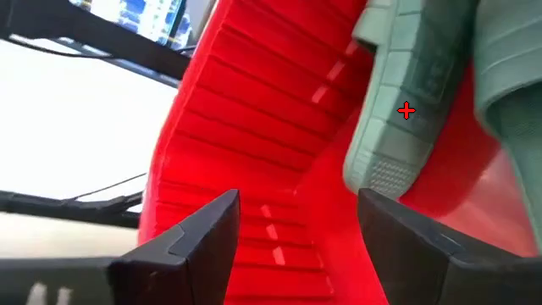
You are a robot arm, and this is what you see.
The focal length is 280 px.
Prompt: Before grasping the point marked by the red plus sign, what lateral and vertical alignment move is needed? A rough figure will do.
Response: right by 9 cm and up by 1 cm

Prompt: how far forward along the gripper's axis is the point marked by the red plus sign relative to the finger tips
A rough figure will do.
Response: 11 cm

